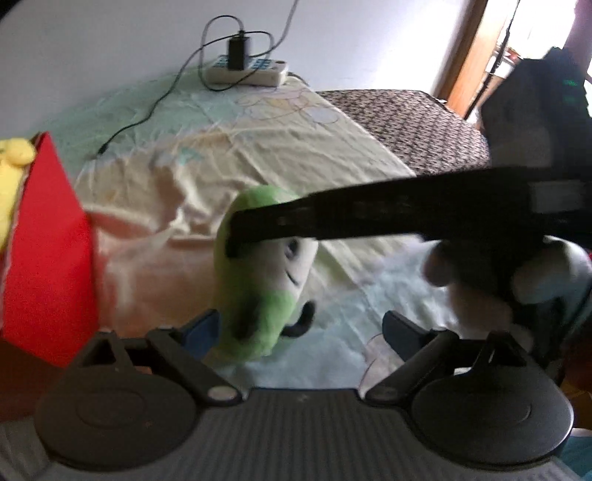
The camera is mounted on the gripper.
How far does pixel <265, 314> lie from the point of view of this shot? 16.3 cm
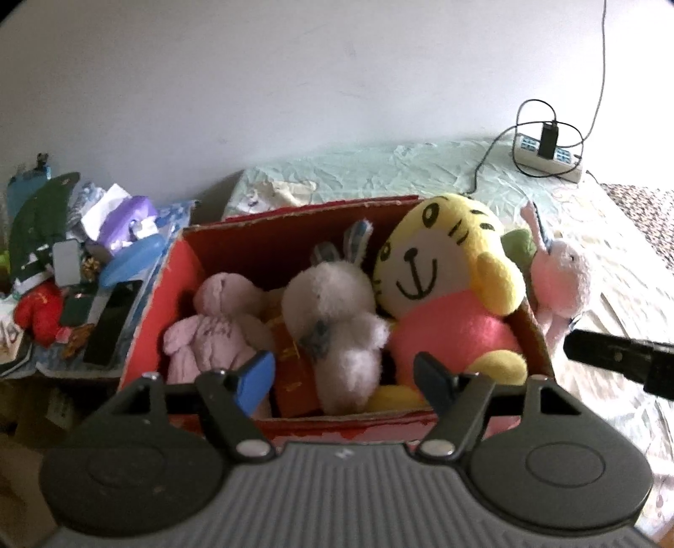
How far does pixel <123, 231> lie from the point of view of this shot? 47.7 cm
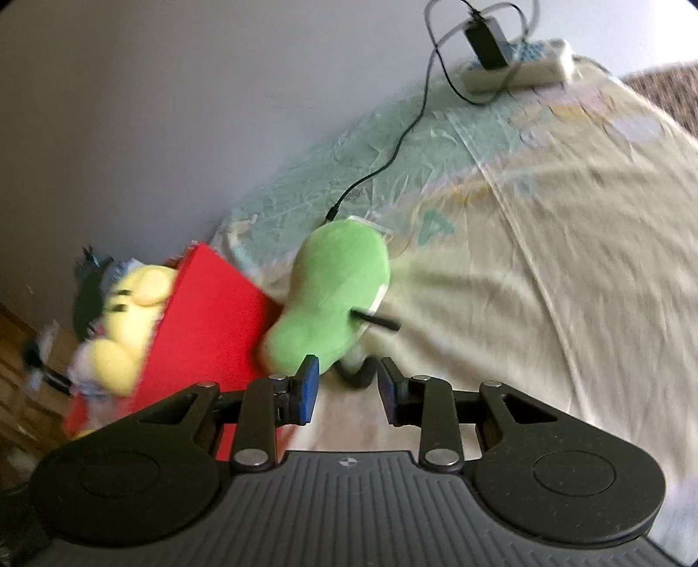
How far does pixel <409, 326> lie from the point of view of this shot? 23.2 cm
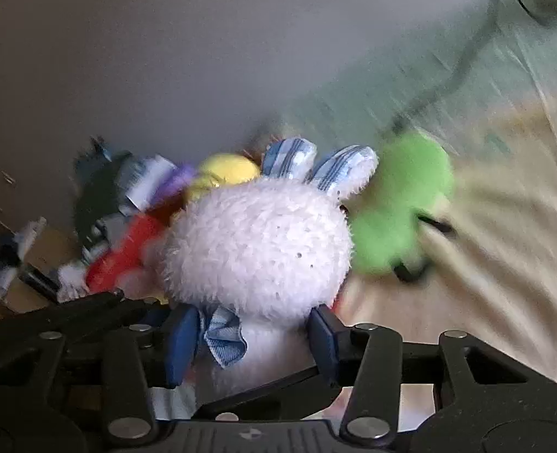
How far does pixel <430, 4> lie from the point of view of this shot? 55.9 cm
